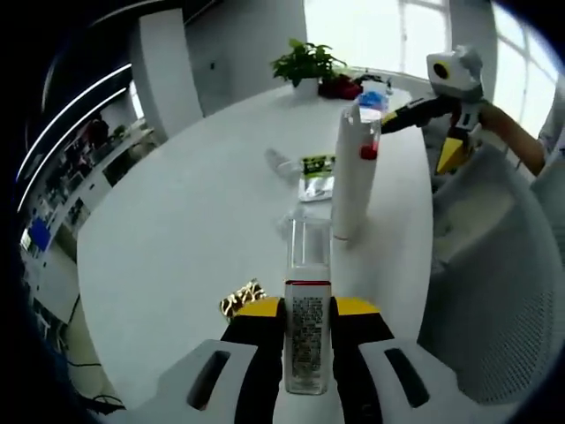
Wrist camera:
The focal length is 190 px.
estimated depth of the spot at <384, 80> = 103.3 cm
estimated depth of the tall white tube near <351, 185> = 16.3 cm
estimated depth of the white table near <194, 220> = 32.1 cm
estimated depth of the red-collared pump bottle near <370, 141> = 17.9 cm
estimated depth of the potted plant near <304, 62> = 71.5 cm
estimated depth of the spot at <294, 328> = 9.7 cm
